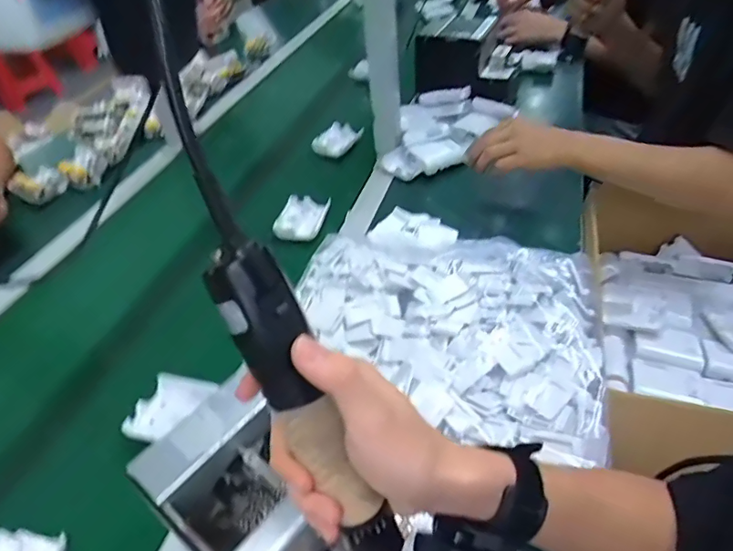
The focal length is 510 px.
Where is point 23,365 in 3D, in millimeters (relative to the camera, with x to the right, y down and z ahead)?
(-436, 114, 647)

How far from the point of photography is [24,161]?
102.3cm

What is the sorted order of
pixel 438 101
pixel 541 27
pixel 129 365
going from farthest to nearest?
pixel 541 27, pixel 438 101, pixel 129 365

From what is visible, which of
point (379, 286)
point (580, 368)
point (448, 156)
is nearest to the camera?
point (580, 368)

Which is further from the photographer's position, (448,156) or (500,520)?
(448,156)

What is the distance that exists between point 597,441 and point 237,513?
0.305m

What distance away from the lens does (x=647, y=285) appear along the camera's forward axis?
2.493ft

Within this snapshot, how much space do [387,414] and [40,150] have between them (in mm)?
1063

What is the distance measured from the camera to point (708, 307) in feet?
2.366

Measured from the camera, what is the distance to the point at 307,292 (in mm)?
624

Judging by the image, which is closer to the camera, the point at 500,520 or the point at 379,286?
the point at 500,520

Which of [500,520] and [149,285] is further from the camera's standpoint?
[149,285]

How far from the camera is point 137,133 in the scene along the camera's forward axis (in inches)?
40.03

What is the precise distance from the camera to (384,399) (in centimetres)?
26.8

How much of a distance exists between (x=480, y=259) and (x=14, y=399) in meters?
0.607

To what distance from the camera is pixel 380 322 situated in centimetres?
58.1

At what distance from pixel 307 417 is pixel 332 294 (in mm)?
353

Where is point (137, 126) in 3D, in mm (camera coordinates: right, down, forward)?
(-453, -295, 1008)

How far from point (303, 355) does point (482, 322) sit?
34.2cm

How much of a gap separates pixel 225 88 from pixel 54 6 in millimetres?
1018

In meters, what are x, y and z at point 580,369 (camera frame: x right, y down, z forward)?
(0.205, 0.090, 0.490)

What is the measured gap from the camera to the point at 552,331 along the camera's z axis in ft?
1.689

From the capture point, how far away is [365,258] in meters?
0.653
